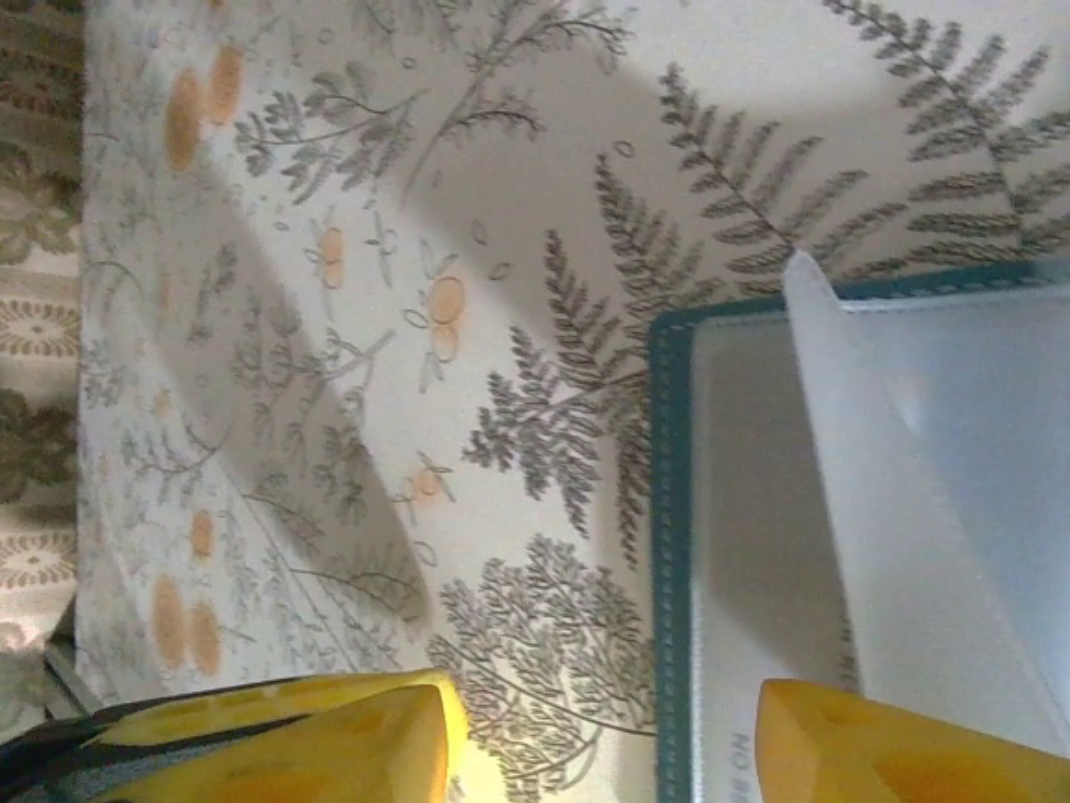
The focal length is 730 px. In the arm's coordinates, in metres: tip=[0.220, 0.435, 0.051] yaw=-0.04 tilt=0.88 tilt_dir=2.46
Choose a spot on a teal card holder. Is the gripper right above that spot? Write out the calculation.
Teal card holder: at (666, 557)
Going straight down, the gripper lands at: (747, 667)
Gap right in the image ≈ -0.015 m
Gap up in the image ≈ 0.017 m
Image right, in the arm's axes = (cos(yaw), sin(yaw)) = (cos(-0.04), sin(-0.04)) = (0.999, -0.040)
Image up, in the arm's axes = (-sin(yaw), cos(yaw)) = (0.040, 0.999)
Move = gap right × image right + gap up × image up = -0.015 × (0.999, -0.040) + 0.017 × (0.040, 0.999) = (-0.014, 0.018) m
New position = tip + move = (0.220, 0.435) + (-0.014, 0.018) = (0.206, 0.453) m
Distance to move = √((-0.014)² + 0.018²) = 0.023 m
Lined up (within 0.02 m)? 0.023 ≥ 0.02, so no
